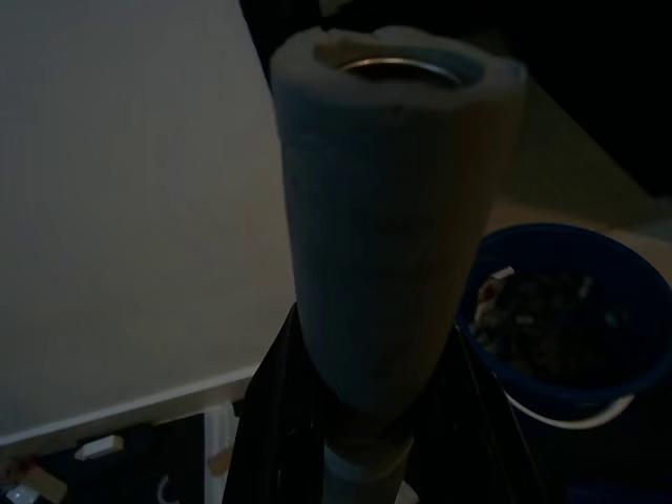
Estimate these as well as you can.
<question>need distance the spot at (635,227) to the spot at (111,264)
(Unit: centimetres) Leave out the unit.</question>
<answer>88.2</answer>
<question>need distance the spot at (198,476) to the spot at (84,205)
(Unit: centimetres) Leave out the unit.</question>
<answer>46.3</answer>
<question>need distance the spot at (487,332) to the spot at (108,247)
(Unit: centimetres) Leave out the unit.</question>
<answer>48.4</answer>
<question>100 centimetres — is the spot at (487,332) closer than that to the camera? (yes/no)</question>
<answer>Yes</answer>
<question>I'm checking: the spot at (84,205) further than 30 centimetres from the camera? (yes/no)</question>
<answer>Yes</answer>
